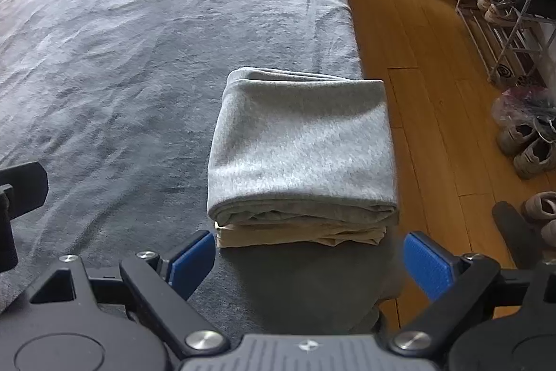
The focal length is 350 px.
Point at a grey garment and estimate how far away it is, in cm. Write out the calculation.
Location: (301, 144)
Edges: (211, 146), (391, 145)
Size in pixels = √((391 − 211)² + (146 − 145)²) = 180 px
Actual size ≈ 22.1 cm
Depth = focal length × actual size / size in pixels = 350 × 22.1 / 180 = 43.0 cm
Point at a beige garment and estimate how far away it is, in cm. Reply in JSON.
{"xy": [330, 234], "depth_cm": 40.6}
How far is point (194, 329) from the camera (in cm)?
6.3
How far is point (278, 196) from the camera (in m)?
0.379
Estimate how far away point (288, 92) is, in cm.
45.5
